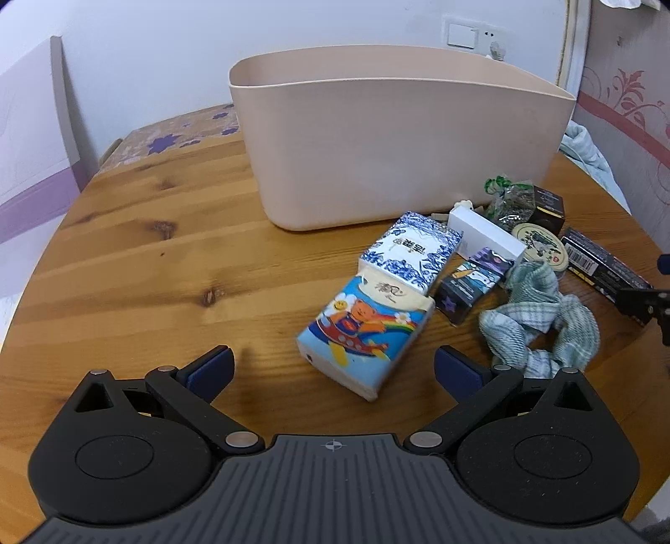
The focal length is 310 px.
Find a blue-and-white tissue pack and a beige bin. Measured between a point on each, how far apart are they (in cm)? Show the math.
Blue-and-white tissue pack: pixel (413, 253), depth ≈ 19.3 cm
Beige bin: pixel (398, 142), depth ≈ 18.4 cm
Difference across the image ≈ 7.1 cm
Depth difference = 19.3 − 18.4 = 0.9 cm
Straight-line distance = √(difference across the image² + depth difference²) = √(7.1² + 0.9²) = 7.2 cm
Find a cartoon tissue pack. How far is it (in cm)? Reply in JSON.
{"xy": [364, 339], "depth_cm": 15.3}
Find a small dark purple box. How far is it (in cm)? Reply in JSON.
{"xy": [473, 285], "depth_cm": 17.3}
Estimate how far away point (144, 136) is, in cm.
46.3
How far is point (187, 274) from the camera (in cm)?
21.8
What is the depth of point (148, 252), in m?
0.238
